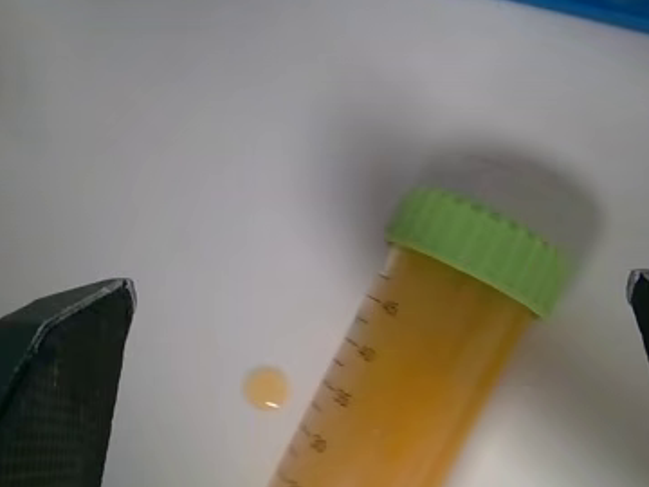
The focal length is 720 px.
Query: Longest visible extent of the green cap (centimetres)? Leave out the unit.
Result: 3.5
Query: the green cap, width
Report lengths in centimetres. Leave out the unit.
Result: 1.3
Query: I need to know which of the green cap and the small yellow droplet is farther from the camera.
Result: small yellow droplet
